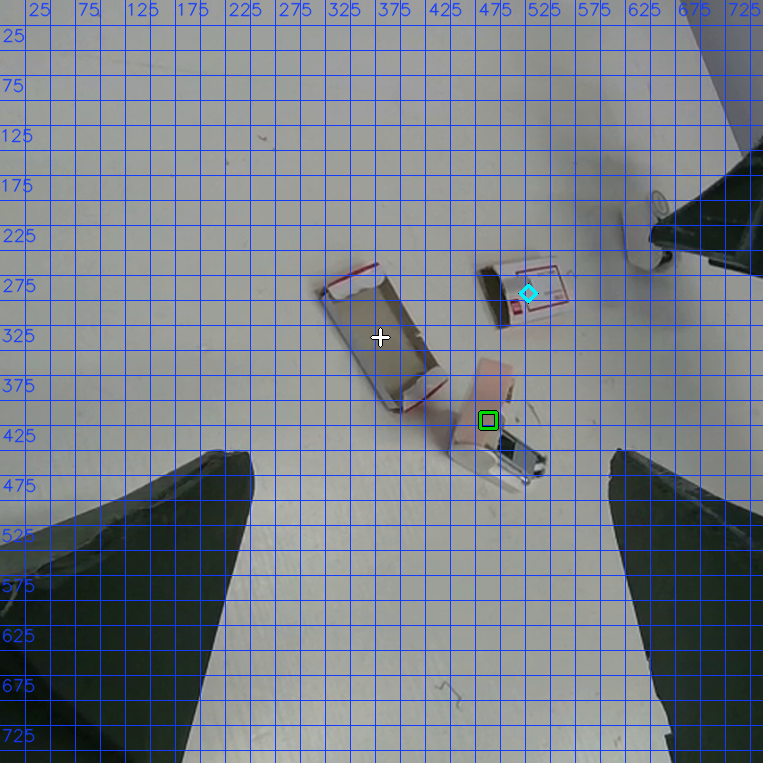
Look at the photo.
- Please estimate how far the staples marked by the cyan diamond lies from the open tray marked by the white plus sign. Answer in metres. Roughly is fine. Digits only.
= 0.11
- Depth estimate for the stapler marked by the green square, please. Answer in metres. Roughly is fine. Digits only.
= 0.29
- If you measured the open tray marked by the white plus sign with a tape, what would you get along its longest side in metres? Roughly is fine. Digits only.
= 0.08
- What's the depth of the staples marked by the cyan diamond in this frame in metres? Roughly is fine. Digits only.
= 0.39
